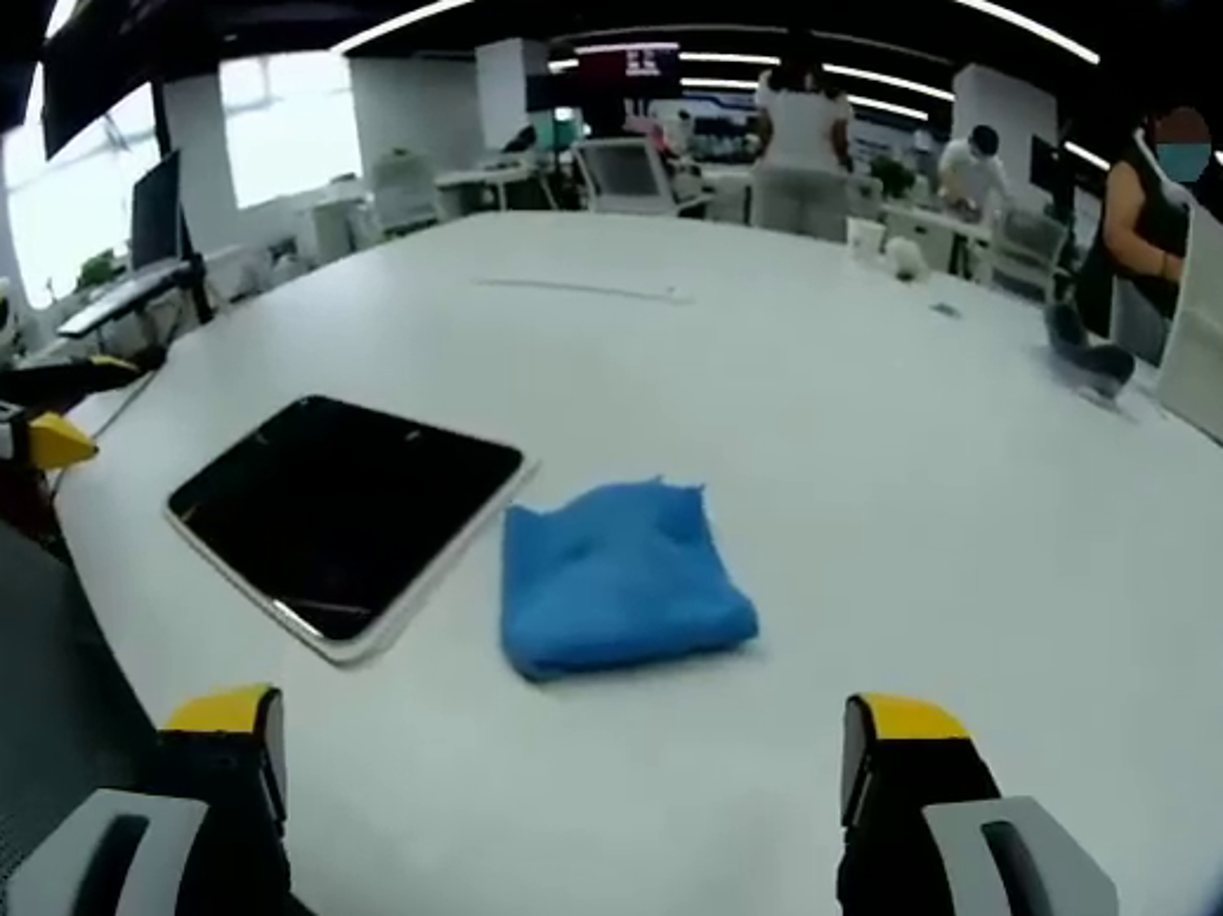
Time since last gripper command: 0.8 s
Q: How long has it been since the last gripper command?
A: 0.8 seconds
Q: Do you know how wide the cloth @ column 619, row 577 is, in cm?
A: 9.6 cm
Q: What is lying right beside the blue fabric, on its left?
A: A flat tablet-like object with a black top and white edges is next to it.
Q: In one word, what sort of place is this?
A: Office
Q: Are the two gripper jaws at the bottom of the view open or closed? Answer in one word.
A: Open
